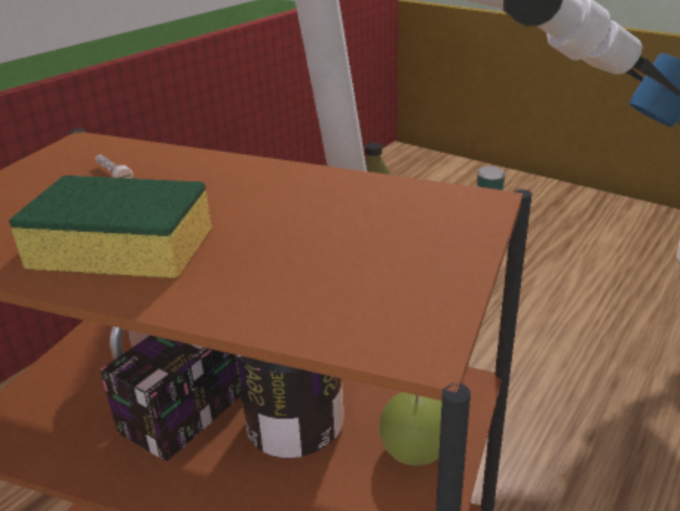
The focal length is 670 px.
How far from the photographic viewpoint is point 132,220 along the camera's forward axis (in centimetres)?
45.7

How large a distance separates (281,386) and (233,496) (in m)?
0.101

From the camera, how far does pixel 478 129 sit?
5.239ft

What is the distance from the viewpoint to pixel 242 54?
1203 millimetres

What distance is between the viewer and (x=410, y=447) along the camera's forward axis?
1.789 ft

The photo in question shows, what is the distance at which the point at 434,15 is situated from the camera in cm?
153.1

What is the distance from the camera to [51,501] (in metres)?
0.827

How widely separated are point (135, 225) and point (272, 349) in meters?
0.131

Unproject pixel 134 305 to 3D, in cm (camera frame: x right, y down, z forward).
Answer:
(-13.1, 3.2, 44.4)

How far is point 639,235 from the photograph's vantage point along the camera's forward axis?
129.1 centimetres

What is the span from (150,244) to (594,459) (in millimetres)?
641

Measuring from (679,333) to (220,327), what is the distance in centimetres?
86.8

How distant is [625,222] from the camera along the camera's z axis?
52.69 inches

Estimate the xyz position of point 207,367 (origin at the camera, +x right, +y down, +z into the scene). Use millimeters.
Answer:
(-116, 98, 602)

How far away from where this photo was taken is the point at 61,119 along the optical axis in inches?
37.77

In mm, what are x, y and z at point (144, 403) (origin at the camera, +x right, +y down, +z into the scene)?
(-159, 120, 566)

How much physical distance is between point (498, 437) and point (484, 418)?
0.329 feet
